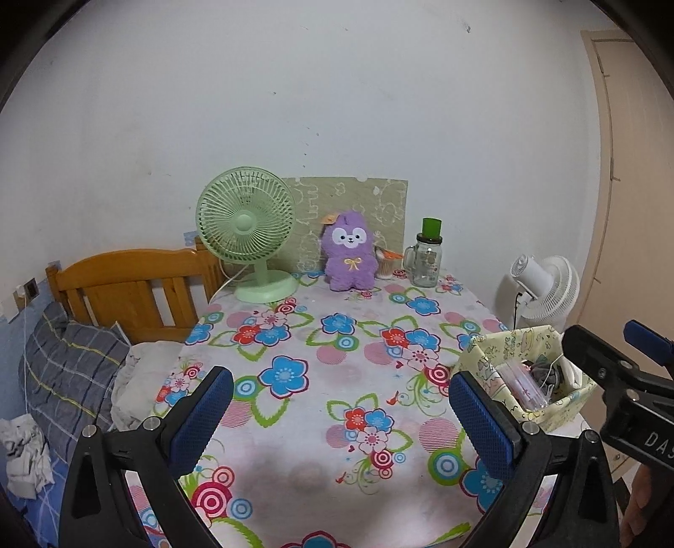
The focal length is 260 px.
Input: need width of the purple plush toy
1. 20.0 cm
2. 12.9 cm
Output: 2. 12.9 cm
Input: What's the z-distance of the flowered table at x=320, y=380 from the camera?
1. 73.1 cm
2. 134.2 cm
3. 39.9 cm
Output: 3. 39.9 cm
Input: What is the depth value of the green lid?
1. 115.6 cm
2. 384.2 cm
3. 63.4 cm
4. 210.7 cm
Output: 3. 63.4 cm
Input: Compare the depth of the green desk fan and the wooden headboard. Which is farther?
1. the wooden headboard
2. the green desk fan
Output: 1. the wooden headboard
